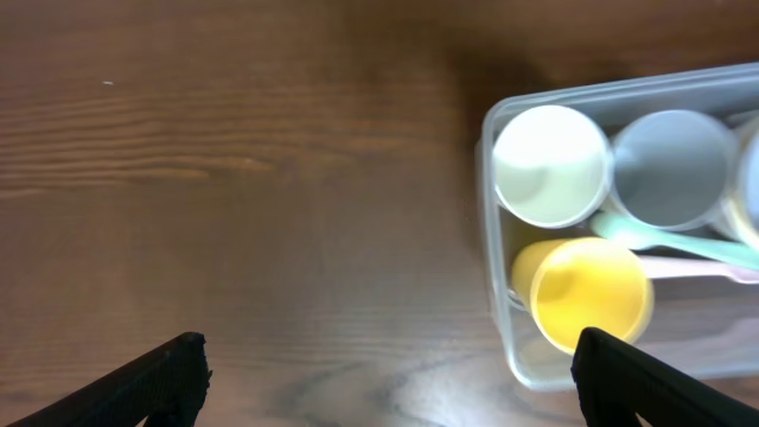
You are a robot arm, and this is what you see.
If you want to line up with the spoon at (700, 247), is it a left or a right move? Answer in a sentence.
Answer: With the gripper as reference, the spoon at (700, 247) sits to the right.
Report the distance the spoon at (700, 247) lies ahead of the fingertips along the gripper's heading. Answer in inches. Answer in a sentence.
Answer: The spoon at (700, 247) lies ahead of the gripper tips, along the gripper axis, by 7.9in.
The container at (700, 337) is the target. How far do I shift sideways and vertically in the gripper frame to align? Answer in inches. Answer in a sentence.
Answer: The alignment correction needed for the container at (700, 337) in the end effector's frame is 10.9in to the right and 6.6in down.
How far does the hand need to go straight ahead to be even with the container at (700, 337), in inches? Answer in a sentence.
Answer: In the pointing direction, the distance still to close between the jaws and the container at (700, 337) is 7.1in.
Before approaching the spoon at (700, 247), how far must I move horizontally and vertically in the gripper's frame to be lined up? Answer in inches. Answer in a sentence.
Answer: In the tool frame, pointing the fingers straight at the spoon at (700, 247) calls for a shift of 10.3in to the right and 3.5in down.
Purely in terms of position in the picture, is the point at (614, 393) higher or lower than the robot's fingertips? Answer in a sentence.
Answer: In the picture, the point at (614, 393) appears lower than the robot's fingertips.
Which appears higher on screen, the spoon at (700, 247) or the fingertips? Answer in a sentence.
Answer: The spoon at (700, 247) is higher in the frame.
